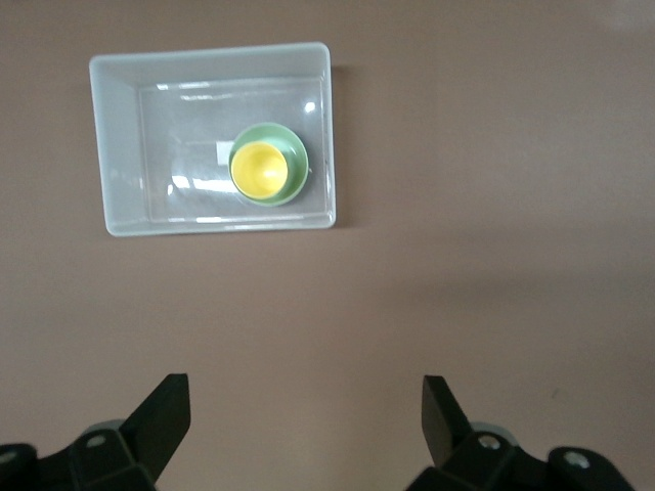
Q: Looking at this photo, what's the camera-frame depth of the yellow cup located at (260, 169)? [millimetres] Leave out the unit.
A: 555
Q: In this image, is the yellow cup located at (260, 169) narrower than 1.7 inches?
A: no
